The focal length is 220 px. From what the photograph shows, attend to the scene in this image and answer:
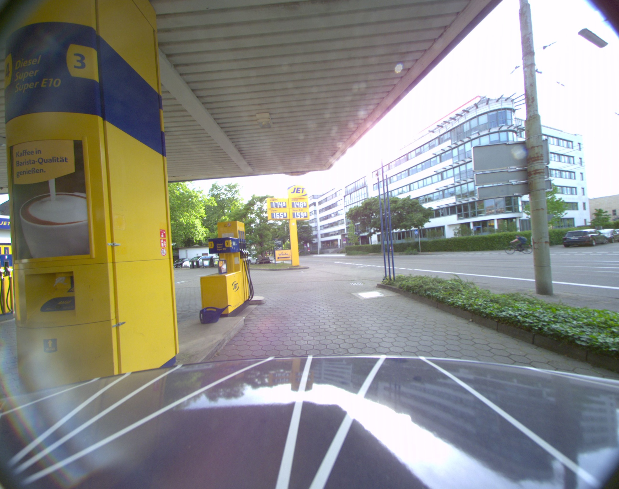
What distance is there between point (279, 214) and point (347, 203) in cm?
4696

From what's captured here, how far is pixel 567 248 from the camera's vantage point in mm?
21720

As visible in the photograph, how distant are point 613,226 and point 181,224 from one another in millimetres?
65967

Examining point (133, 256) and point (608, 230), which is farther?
point (608, 230)

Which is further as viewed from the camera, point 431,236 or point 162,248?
point 431,236

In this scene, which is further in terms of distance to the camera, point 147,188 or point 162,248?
point 162,248

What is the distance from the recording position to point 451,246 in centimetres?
2825

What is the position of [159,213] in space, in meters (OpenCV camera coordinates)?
(-1.82, -0.41, 2.62)

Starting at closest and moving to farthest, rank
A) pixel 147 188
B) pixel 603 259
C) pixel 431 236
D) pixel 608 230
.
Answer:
pixel 147 188 → pixel 603 259 → pixel 431 236 → pixel 608 230

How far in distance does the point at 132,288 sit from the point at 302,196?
1965cm

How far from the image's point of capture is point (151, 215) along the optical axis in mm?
2542

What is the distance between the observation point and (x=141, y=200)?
7.92ft

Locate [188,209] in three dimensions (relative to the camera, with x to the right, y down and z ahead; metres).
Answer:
(-20.86, -6.31, 37.09)

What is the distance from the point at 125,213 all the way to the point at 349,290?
777 cm

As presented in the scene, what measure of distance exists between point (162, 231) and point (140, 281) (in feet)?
2.15

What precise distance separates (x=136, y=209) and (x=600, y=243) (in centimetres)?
3644

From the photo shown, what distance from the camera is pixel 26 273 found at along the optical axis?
1.74 m

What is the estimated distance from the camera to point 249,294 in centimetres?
573

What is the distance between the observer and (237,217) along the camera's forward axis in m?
26.4

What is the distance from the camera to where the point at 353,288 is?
9.49 m

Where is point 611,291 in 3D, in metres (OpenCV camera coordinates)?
(9.18, 1.37, 6.63)

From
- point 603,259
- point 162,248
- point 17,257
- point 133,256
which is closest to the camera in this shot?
point 17,257

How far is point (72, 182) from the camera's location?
5.88 ft
